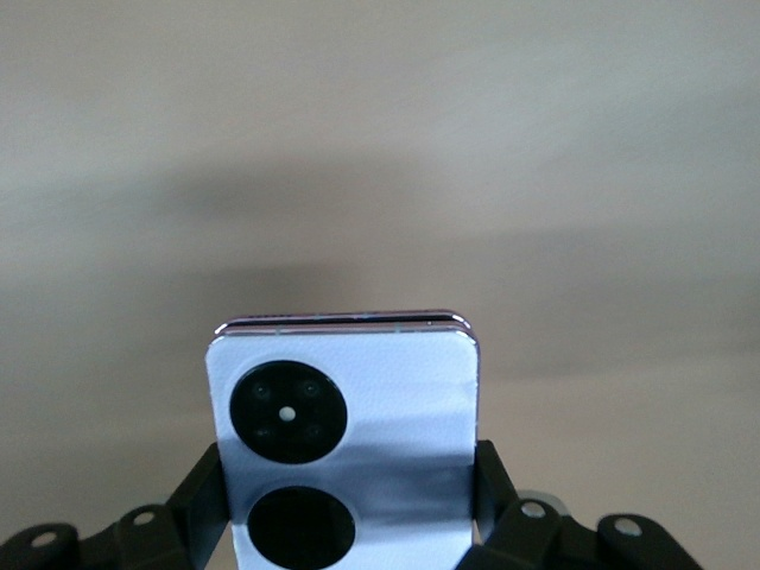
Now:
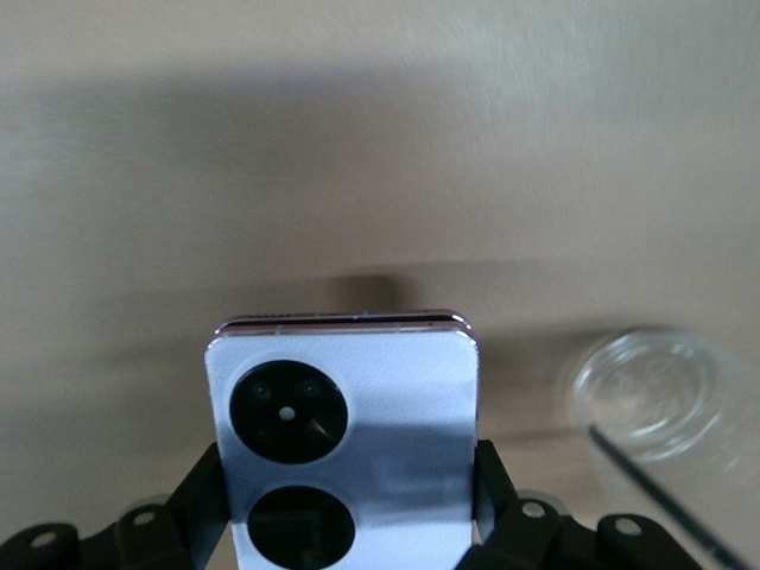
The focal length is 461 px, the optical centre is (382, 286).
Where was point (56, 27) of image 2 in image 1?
[596, 59]
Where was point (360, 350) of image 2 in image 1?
moved
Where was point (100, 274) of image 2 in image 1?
[573, 215]
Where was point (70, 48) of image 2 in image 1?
[600, 70]
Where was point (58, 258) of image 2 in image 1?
[549, 204]
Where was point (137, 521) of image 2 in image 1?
on the gripper
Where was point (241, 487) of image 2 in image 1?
moved
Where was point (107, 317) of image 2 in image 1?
[569, 246]
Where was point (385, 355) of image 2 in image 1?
moved
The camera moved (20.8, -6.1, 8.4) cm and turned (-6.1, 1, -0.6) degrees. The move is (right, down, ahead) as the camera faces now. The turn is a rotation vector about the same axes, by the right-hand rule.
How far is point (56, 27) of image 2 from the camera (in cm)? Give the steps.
In image 1: (596, 59)
Lens distortion: small
Corrected for the turn = (596, 59) rotated by (6.1, -1, 0.6) degrees = (602, -1)
Disparity in x = 602 - 56 = 546 px
Pixels from centre = 602 - 382 = 220 px
Depth = (focal length * move right - pixels from centre * move ahead) / disparity = (461 * 20.8 - 220 * 8.4) / 546 = (9588.8 - 1848) / 546 = 7740.8 / 546 = 14.2 cm
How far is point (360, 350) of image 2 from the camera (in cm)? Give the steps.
In image 1: it moved, so can't triangulate
Depth by eye: about 12.7 cm
